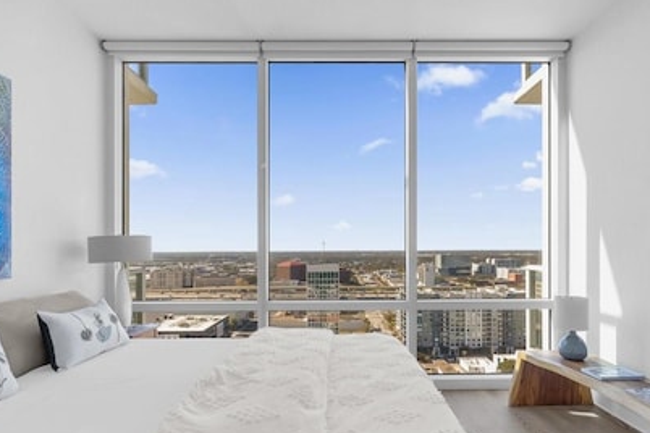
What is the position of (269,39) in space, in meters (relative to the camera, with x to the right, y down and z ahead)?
(-0.45, -1.43, 3.93)

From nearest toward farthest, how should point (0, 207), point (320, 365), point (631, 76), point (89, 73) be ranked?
point (320, 365) < point (0, 207) < point (631, 76) < point (89, 73)

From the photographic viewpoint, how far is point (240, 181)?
4063 mm

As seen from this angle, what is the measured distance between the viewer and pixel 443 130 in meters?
4.06

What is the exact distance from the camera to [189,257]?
402 cm

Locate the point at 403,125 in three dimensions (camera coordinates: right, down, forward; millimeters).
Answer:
(689, -780, 4071)

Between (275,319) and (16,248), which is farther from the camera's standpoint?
(275,319)

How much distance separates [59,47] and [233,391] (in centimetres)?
294

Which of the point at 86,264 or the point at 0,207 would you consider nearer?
the point at 0,207

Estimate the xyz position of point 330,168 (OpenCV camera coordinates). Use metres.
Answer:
(0.06, -0.40, 4.06)

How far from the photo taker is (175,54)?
401cm

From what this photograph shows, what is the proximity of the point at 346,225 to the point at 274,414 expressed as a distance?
2.77 metres

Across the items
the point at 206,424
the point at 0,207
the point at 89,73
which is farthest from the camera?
the point at 89,73

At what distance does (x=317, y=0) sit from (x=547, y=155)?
234 cm

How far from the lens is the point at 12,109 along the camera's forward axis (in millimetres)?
2812

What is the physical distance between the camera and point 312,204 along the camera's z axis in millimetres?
4023

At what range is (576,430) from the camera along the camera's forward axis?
9.21 feet

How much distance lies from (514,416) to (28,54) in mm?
3987

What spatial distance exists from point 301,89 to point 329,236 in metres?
1.29

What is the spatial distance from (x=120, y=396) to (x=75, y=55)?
282 centimetres

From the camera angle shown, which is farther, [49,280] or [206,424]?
[49,280]

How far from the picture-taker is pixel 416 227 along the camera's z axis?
3925 mm

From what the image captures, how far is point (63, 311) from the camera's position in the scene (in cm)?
270
